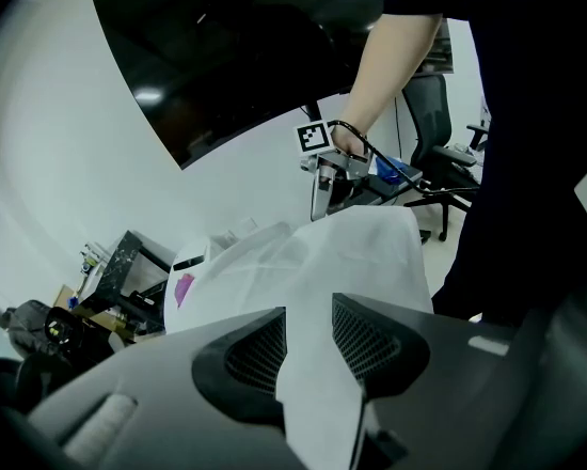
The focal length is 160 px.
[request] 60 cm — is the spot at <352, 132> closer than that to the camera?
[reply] yes
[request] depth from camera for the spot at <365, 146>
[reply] 27.2 cm
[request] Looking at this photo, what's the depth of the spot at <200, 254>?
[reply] 91.8 cm
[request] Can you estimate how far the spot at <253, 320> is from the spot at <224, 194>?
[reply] 98.4 cm
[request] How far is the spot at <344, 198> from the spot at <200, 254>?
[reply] 91.7 cm
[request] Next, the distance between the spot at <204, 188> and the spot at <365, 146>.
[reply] 90.6 cm
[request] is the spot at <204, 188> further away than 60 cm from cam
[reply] yes
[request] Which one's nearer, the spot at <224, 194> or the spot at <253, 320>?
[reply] the spot at <253, 320>
